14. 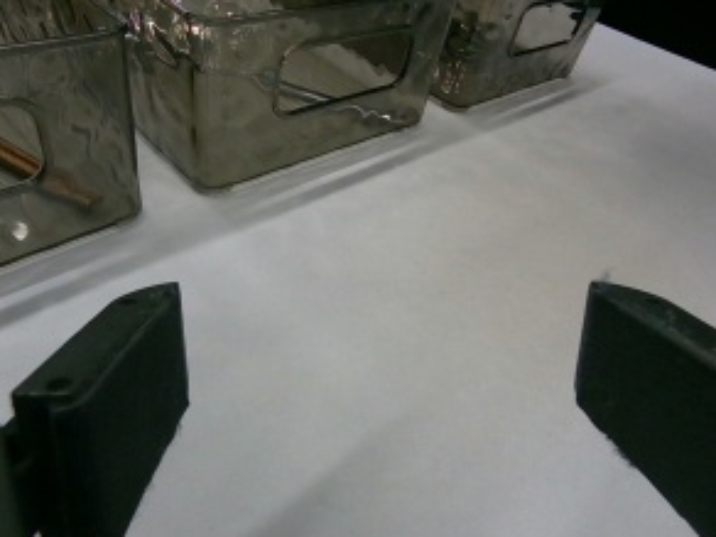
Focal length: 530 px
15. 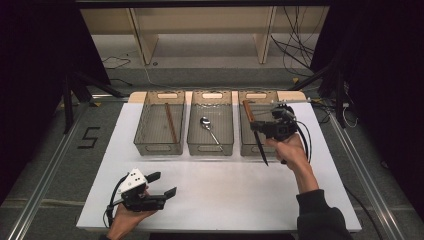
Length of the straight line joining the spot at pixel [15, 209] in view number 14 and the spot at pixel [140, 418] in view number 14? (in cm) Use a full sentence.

Between the spot at pixel [15, 209] in view number 14 and the spot at pixel [140, 418] in view number 14, the distance is 13.2 cm.

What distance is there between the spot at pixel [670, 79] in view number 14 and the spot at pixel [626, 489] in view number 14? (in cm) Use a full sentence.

The spot at pixel [670, 79] in view number 14 and the spot at pixel [626, 489] in view number 14 sit about 41.9 cm from each other.

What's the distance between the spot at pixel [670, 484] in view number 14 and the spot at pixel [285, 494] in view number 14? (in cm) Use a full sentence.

Between the spot at pixel [670, 484] in view number 14 and the spot at pixel [285, 494] in view number 14, the distance is 9.8 cm.

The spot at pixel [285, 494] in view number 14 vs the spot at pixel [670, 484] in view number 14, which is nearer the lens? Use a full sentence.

Of the spot at pixel [670, 484] in view number 14 and the spot at pixel [285, 494] in view number 14, the one nearer the lens is the spot at pixel [670, 484] in view number 14.

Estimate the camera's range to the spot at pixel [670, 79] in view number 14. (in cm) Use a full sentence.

From where the picture was taken, the spot at pixel [670, 79] in view number 14 is about 46.3 cm away.

